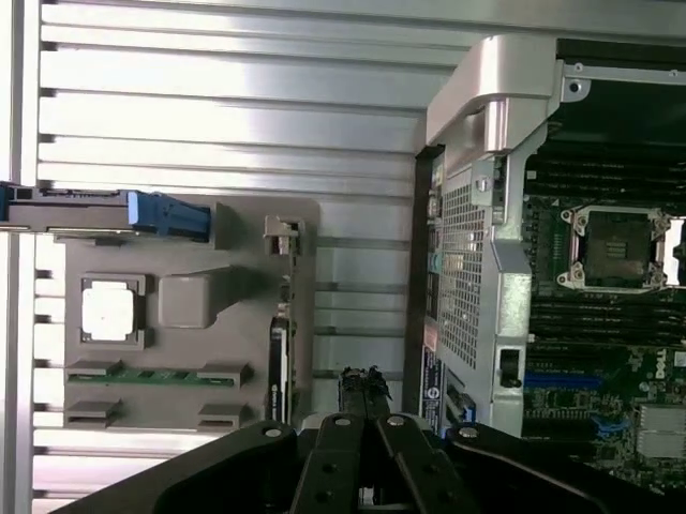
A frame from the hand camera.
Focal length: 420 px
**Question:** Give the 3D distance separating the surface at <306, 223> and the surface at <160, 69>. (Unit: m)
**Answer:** Approximately 0.187 meters

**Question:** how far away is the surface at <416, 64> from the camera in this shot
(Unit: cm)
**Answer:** Approximately 37.2 centimeters

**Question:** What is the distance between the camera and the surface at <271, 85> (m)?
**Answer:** Approximately 0.370 meters

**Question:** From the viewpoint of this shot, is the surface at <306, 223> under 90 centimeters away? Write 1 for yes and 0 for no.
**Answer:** 1

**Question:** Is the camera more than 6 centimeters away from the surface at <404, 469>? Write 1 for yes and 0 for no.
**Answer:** 1

